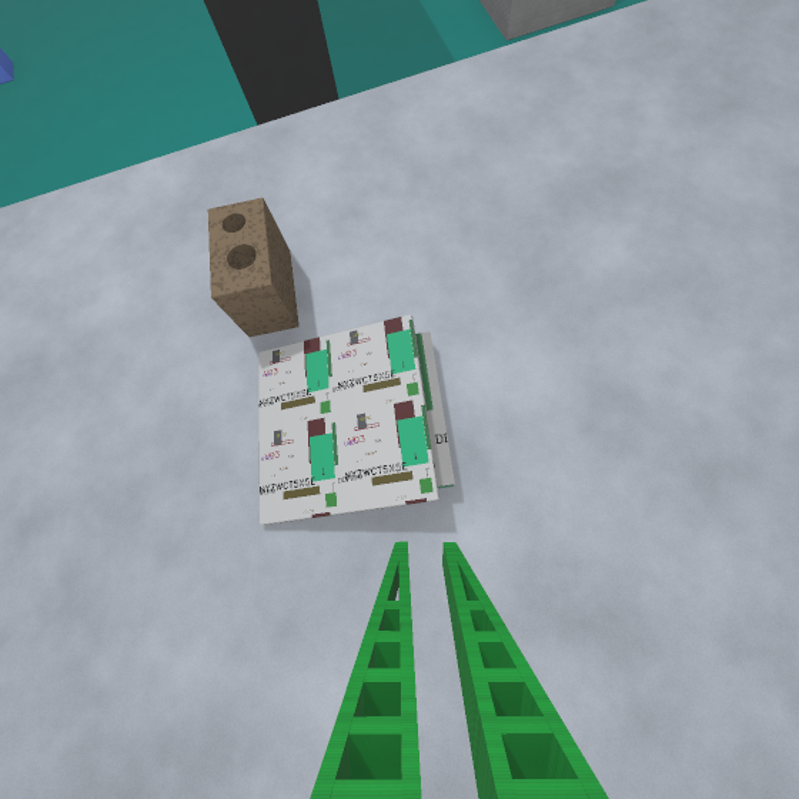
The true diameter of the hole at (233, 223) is 0.015m.
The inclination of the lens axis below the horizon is 71°.
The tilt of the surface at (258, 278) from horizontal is 1°.
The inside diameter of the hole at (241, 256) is 0.018m.
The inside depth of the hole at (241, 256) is 0.012m.
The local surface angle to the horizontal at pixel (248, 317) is 90°.
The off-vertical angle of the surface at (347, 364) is 79°.
